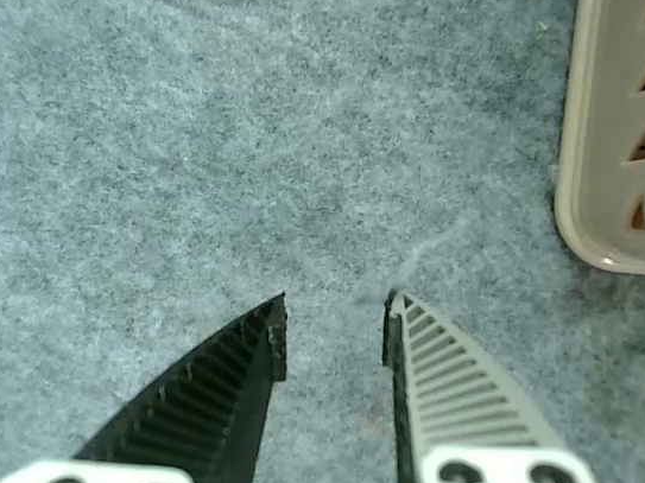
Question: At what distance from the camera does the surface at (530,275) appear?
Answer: 151 mm

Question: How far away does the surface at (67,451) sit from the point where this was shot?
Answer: 154 mm

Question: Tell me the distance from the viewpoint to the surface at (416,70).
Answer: 148 mm

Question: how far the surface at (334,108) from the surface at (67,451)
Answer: 124 mm

